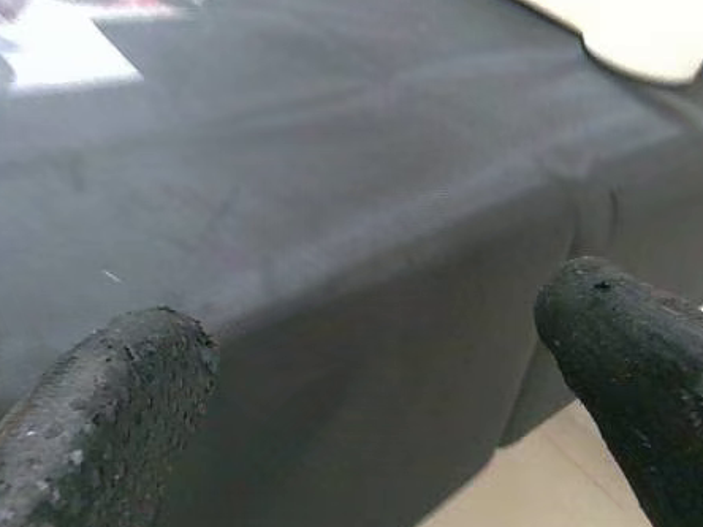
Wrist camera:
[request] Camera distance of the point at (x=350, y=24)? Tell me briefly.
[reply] 0.265 m.
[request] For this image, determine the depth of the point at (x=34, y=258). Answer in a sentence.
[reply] I'd say 0.131 m.
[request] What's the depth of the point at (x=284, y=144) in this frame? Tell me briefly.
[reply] Roughly 0.180 m.
